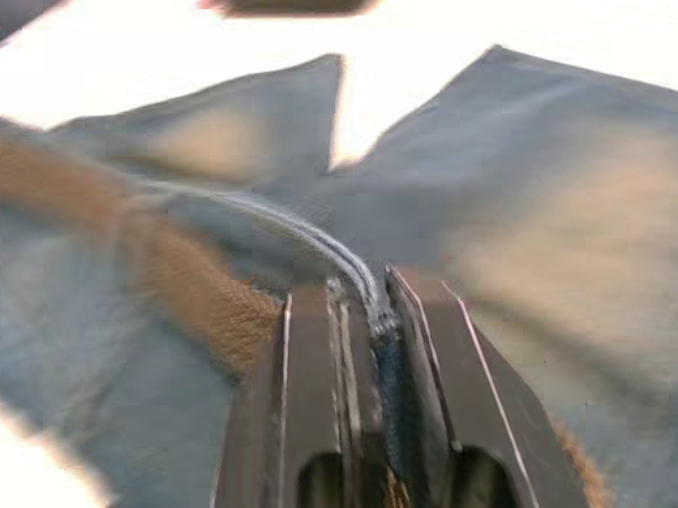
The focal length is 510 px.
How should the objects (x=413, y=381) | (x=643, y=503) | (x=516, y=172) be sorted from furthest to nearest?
(x=516, y=172), (x=643, y=503), (x=413, y=381)

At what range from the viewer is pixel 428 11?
433mm

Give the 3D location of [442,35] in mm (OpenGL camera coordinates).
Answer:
(80, 169, -397)

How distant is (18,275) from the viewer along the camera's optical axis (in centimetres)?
26.5

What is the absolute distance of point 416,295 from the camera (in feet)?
0.263

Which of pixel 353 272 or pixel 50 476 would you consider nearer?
pixel 353 272

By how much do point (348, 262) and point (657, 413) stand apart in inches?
5.10

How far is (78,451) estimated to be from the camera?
199 millimetres

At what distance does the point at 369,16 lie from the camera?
1.497ft

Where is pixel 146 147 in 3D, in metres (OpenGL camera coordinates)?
(-0.139, 0.077, -0.368)

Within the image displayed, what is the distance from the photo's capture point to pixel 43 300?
0.824 ft

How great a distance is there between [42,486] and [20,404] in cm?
4.4

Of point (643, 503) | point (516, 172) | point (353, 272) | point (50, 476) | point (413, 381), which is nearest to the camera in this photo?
point (413, 381)

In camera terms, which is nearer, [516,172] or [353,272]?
[353,272]

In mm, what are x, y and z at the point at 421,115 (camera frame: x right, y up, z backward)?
(52, 88, -325)

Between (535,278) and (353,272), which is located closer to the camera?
(353,272)

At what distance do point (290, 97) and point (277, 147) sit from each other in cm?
6.7

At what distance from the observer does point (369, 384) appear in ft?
0.216

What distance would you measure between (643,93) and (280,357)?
0.990 ft

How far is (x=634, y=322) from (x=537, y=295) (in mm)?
36

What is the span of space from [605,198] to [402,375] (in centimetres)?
21.1

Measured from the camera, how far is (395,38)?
414 mm

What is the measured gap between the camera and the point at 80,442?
0.658 feet
